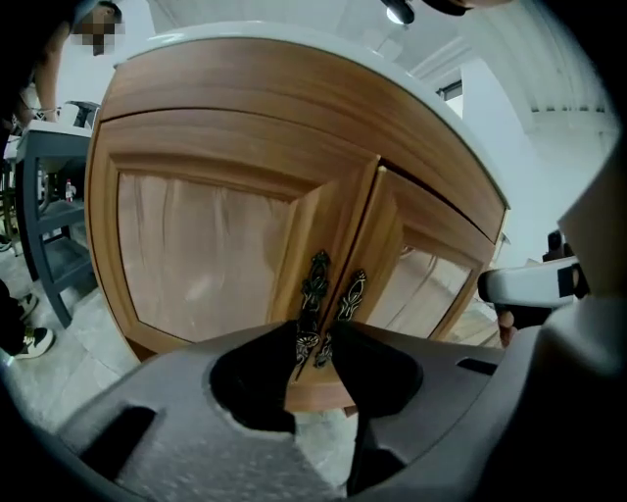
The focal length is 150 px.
Let me check the distance from the spot at pixel (x=427, y=304) to the spot at pixel (x=282, y=116). Give it in centimeters. Answer: 25.3 cm.
Depth reading at the spot at pixel (x=420, y=299)? Give it in centimeters. Answer: 16.0 cm.
If I'm looking through this camera, how far away is the spot at pixel (x=431, y=197)? Give it in centimeters. Answer: 11.2 cm.
Give the 3D distance separating the spot at pixel (x=237, y=230) and the spot at pixel (x=418, y=281). Give it in centimeters. Answer: 19.2 cm.
